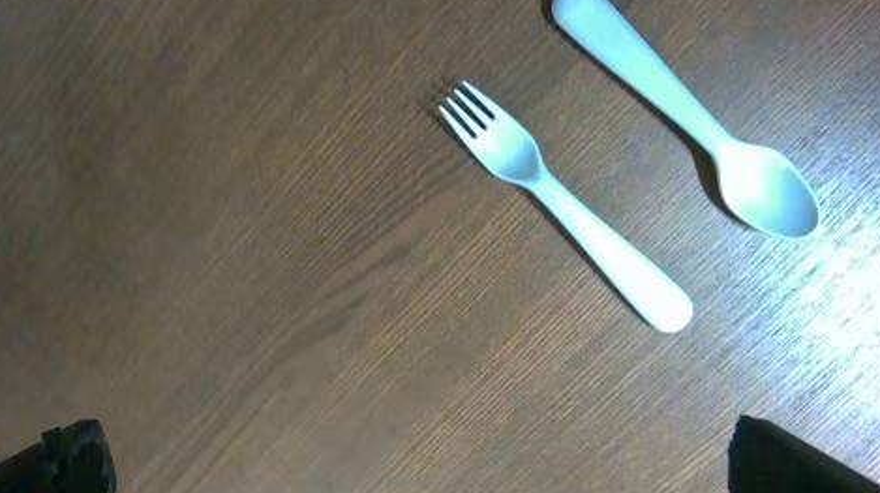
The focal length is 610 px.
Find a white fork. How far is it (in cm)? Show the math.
Location: (500, 143)
Edge pixels: (450, 96), (688, 320)
Apparent size = sqrt((688 - 450)^2 + (320 - 96)^2) = 327 px
Physical size: about 15.9 cm
Depth = focal length * physical size / apparent size = 610 * 15.9 / 327 = 29.7 cm
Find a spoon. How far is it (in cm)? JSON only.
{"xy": [768, 194], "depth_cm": 28.4}
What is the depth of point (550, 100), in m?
0.29
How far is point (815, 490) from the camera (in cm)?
7.5
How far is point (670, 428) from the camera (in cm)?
31.1
